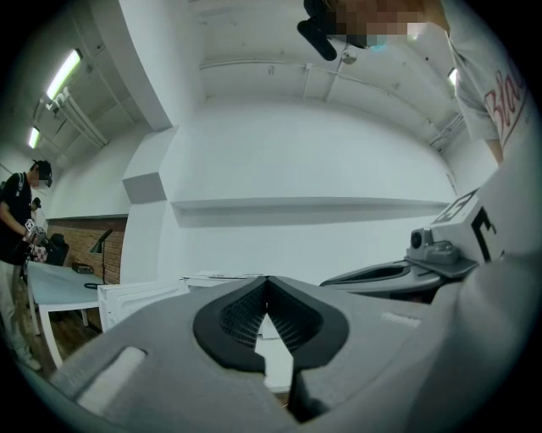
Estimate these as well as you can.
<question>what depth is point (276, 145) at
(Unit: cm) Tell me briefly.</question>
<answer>The z-distance from the camera to point (276, 145) is 102.0 cm.</answer>
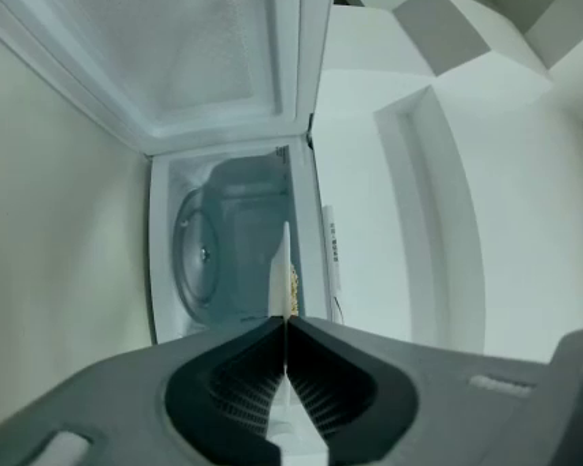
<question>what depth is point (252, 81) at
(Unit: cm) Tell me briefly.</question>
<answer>The z-distance from the camera to point (252, 81) is 16.4 cm.</answer>
